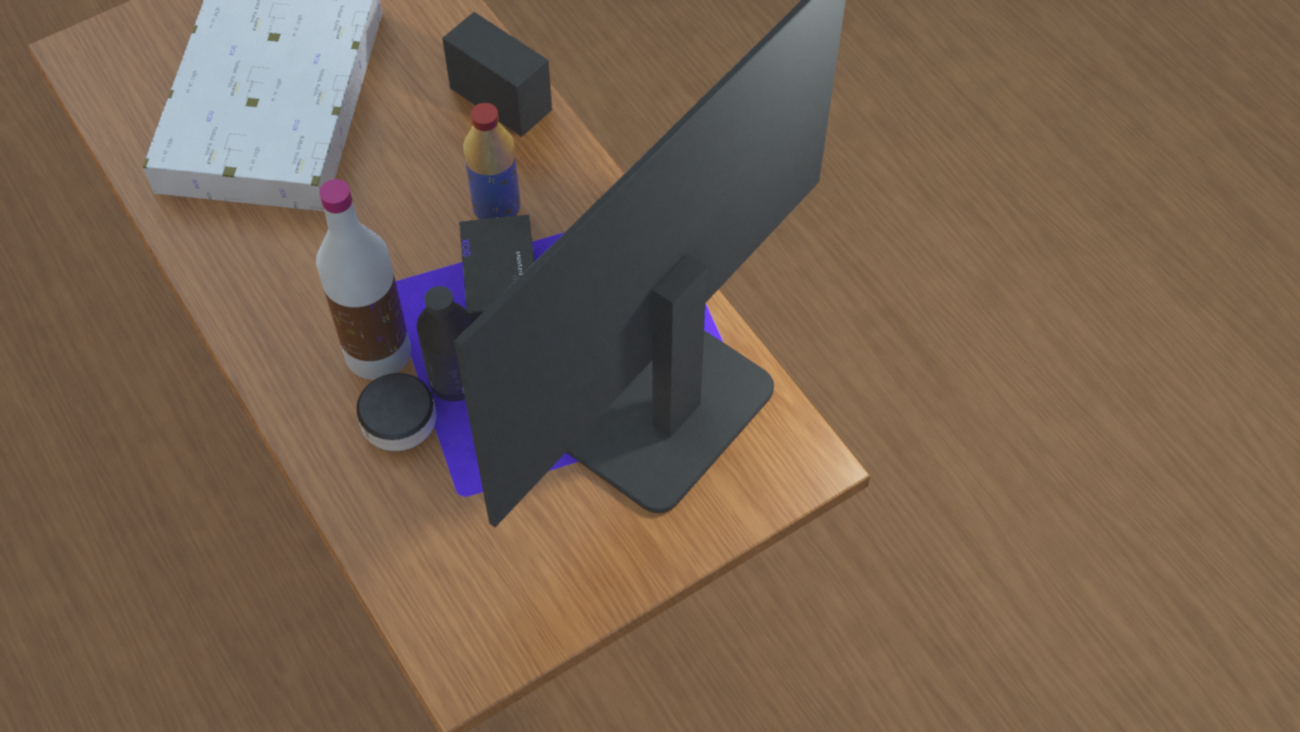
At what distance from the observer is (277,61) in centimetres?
202.7

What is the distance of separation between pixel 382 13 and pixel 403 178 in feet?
0.90

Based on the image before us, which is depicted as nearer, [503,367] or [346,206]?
[503,367]

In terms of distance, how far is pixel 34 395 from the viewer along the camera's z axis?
2.65 metres

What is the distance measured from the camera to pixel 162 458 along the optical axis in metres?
2.60

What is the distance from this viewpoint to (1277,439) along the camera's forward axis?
2613 millimetres

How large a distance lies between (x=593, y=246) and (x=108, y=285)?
63.50 inches

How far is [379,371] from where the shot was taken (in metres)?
1.83

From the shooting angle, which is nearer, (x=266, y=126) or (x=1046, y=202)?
(x=266, y=126)

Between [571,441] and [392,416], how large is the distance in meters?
0.26

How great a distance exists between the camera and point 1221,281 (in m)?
2.77

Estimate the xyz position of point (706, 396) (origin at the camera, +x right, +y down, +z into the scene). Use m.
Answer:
(0.063, 0.034, 1.828)

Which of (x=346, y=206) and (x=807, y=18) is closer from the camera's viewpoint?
(x=807, y=18)

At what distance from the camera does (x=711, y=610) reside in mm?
2460

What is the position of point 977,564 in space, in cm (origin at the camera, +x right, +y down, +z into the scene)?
(50.2, 30.4, 250.0)

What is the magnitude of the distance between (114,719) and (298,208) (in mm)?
883

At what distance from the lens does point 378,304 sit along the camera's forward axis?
5.683ft
